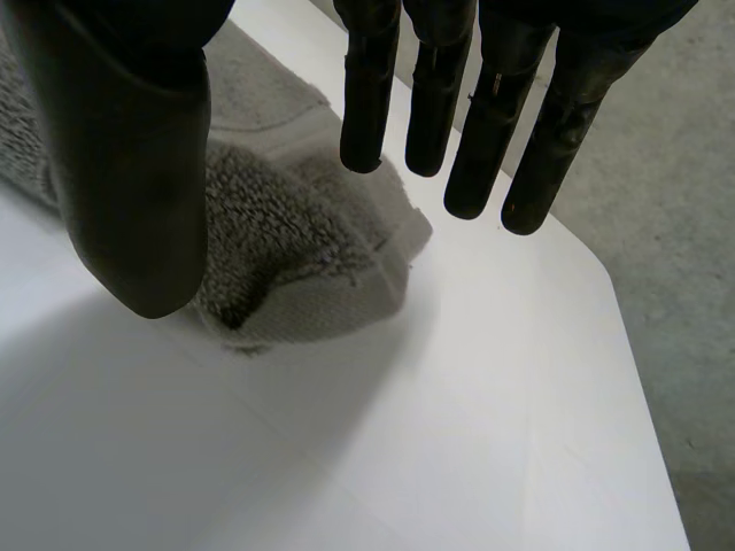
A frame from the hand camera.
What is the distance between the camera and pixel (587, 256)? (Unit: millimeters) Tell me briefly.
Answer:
The distance between the lens and pixel (587, 256) is 570 millimeters.
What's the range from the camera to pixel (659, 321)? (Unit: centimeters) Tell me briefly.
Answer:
Pixel (659, 321) appears at a camera distance of 63.0 centimeters.
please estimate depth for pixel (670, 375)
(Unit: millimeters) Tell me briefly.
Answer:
Pixel (670, 375) lies at roughly 657 millimeters from the camera.
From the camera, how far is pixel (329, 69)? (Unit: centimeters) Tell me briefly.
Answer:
Looking through the camera, pixel (329, 69) is about 52.7 centimeters away.
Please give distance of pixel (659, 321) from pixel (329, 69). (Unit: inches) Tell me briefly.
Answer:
Taking depth into account, pixel (659, 321) and pixel (329, 69) are 22.0 inches apart.
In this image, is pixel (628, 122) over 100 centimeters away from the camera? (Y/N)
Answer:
N
